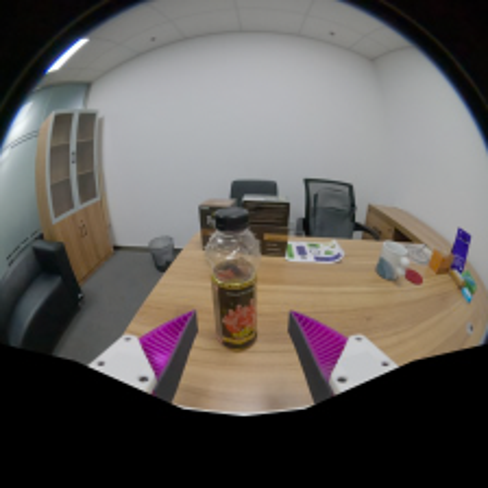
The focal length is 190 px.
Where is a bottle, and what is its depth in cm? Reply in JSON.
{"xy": [232, 253], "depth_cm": 21.9}
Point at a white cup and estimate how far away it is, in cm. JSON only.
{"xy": [393, 253], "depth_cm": 40.9}
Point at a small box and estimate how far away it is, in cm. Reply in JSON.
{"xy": [208, 210], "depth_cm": 54.8}
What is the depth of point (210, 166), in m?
1.662
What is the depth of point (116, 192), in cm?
181.0
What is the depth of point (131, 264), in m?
1.837
